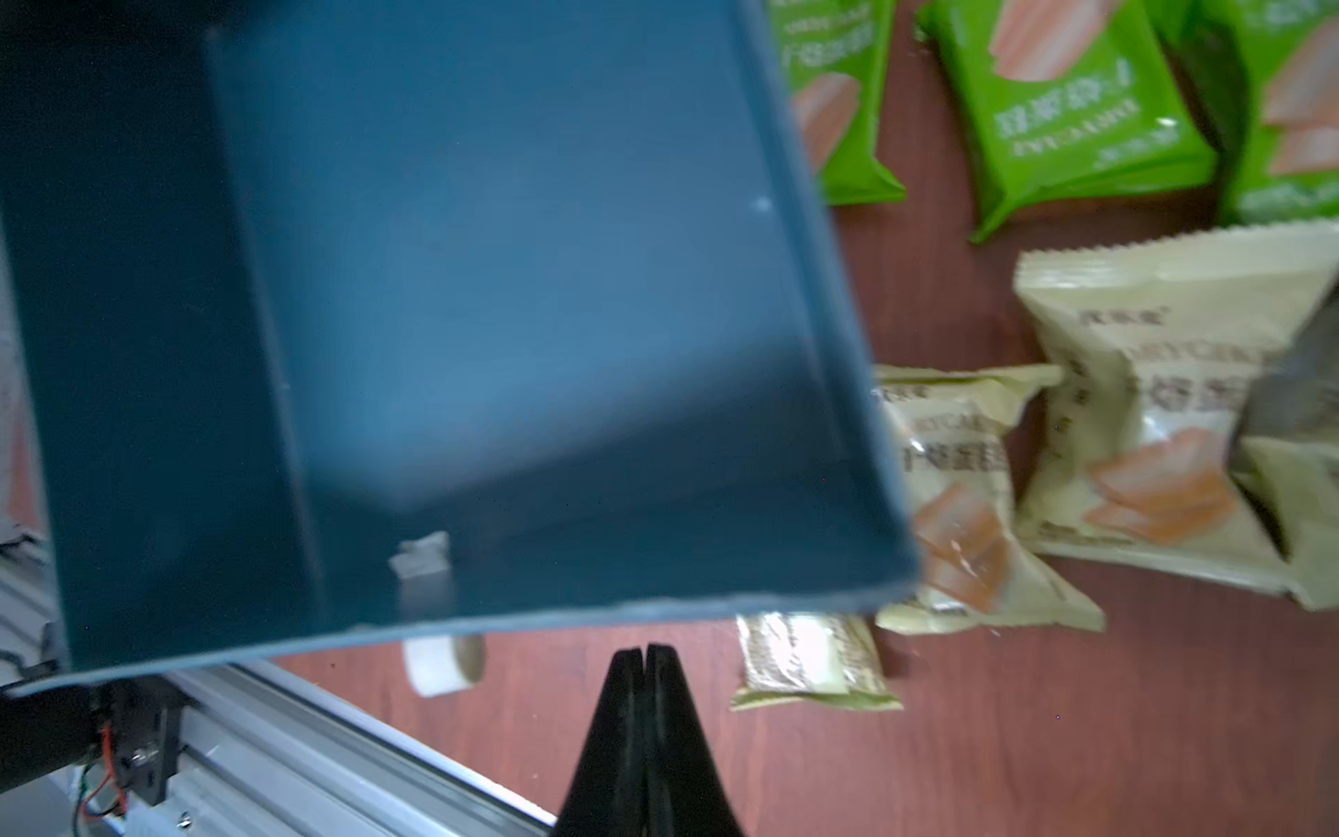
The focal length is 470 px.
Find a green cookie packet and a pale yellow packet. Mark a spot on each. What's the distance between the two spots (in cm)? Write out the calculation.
Green cookie packet: at (1076, 117), depth ≈ 12.4 cm
Pale yellow packet: at (950, 413), depth ≈ 12.6 cm
Gap across the image ≈ 8.0 cm
Depth gap = 12.6 - 12.4 = 0.2 cm
Total distance = sqrt(gap across the image^2 + depth gap^2) = sqrt(8.0^2 + 0.2^2) = 8.0 cm
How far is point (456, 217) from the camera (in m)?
0.131
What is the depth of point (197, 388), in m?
0.140
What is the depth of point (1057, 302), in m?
0.113
